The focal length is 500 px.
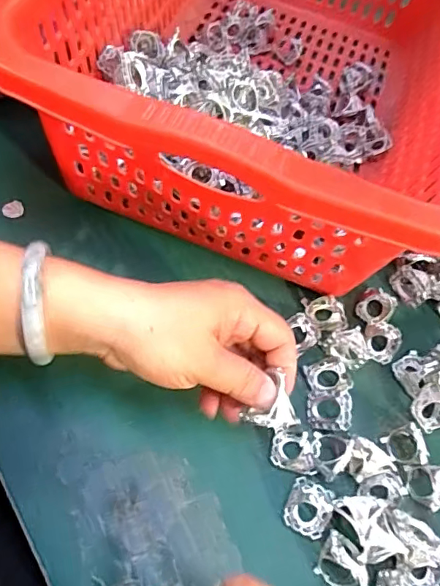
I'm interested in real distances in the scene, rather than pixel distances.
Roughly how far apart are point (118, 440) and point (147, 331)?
0.100 m

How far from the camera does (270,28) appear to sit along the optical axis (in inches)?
21.51

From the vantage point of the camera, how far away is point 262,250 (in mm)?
359

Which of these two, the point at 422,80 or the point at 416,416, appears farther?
the point at 422,80

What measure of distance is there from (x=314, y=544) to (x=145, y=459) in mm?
112

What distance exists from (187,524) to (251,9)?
1.670 feet

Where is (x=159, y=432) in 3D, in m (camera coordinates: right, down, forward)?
(-0.039, 0.089, 0.322)

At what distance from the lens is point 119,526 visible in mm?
291

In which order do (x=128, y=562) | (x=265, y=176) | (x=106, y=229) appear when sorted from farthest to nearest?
(x=106, y=229), (x=128, y=562), (x=265, y=176)

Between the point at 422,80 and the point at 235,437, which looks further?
the point at 422,80

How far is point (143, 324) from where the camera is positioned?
252 mm

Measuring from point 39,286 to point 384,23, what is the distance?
530 millimetres

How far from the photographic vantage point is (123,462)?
0.308 m

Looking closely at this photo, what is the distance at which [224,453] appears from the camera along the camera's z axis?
1.052 feet

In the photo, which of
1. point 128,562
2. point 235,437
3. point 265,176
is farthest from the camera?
point 235,437

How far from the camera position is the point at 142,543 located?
0.947 ft

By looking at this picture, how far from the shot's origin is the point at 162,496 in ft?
0.994

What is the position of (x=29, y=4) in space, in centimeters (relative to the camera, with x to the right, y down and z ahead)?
(-11.3, -17.2, 28.6)

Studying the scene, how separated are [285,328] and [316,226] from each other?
6.8 cm

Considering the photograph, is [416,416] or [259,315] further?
[416,416]

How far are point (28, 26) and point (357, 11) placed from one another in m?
0.428

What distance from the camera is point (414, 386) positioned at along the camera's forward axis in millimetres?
359

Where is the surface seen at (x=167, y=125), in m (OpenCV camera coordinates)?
(-0.027, -0.085, 0.248)
